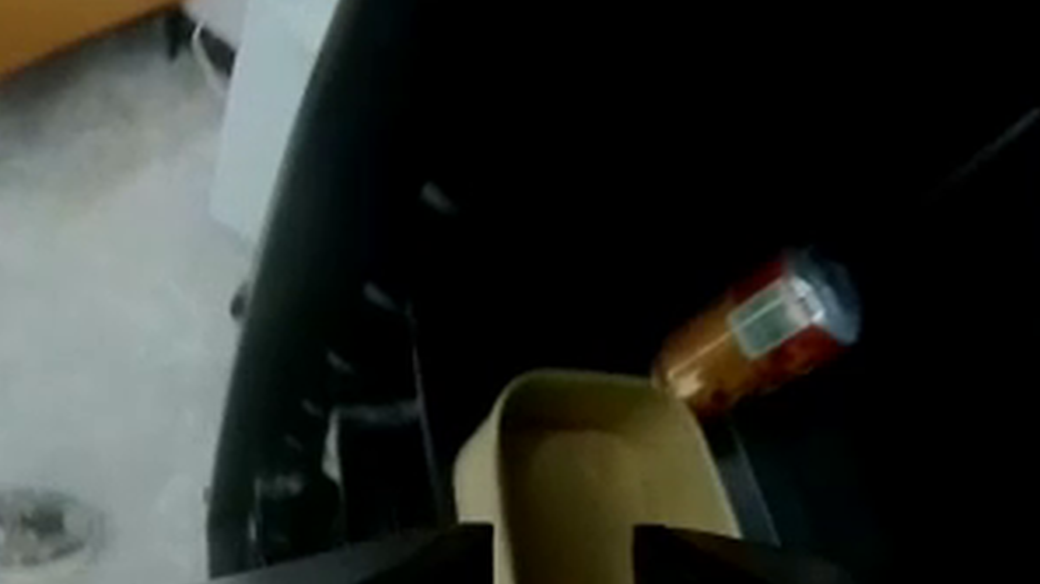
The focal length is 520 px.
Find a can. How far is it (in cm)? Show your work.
Pixel: (789, 316)
Edges: (730, 293), (788, 381)
Size in the image = sqrt((788 - 730)^2 + (381 - 293)^2) = 105 px
True size ≈ 5.4 cm
Distance = focal length * true size / size in the image = 520 * 5.4 / 105 = 26.7 cm
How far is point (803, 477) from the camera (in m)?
0.292
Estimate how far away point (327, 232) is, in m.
0.202
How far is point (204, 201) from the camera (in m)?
0.806
